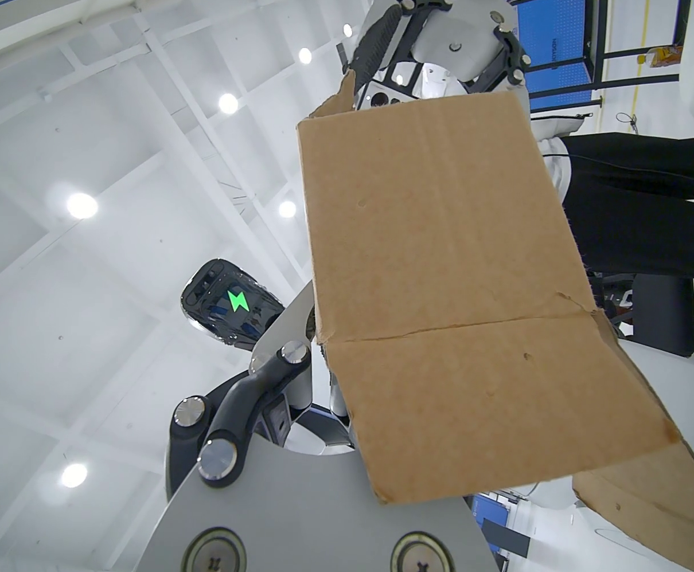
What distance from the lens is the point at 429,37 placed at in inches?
7.24

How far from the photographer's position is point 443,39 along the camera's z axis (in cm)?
18.2

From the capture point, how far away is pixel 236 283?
56.9 centimetres

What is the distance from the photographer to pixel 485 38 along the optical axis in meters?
0.174

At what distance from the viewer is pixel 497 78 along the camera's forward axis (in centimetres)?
18.9

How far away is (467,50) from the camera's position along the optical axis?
18.3 centimetres

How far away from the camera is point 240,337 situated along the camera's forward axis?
565mm

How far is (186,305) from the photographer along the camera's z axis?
528mm

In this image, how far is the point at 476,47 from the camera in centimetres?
18.0
